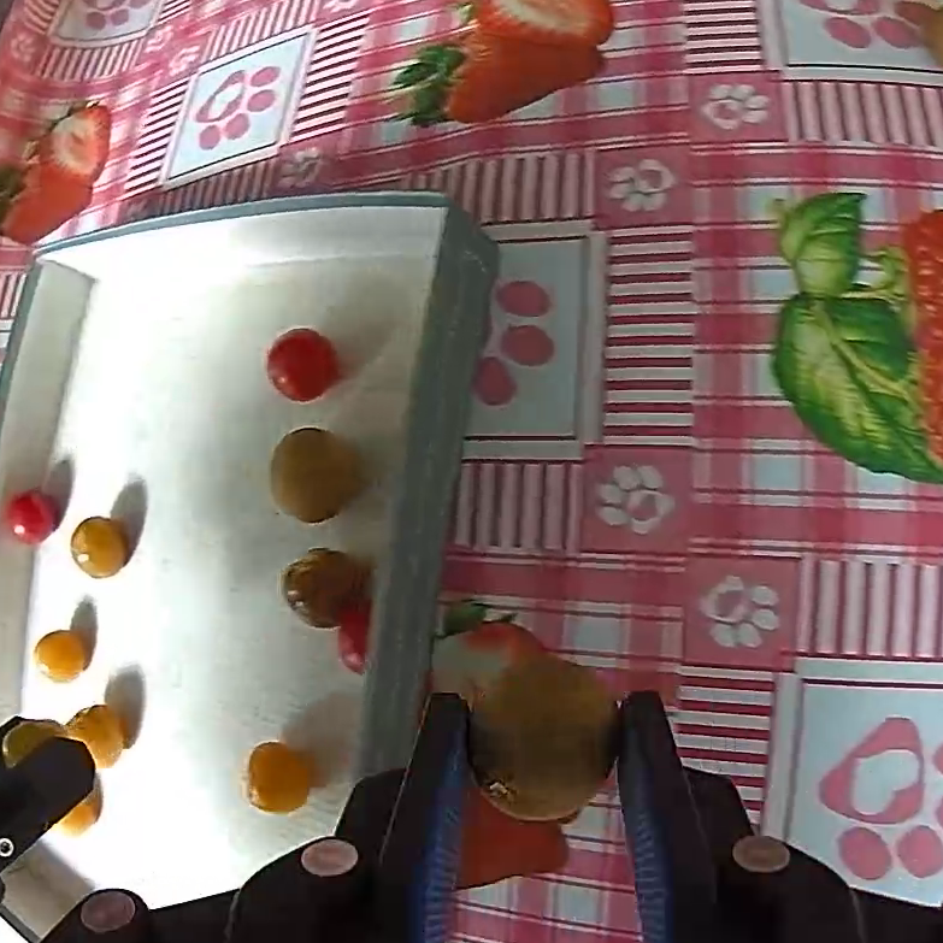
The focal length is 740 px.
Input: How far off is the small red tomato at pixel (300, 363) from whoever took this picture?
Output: 8.1 inches
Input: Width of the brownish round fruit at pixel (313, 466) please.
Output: 1.0 inches
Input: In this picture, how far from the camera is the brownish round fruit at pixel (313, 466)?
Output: 7.8 inches
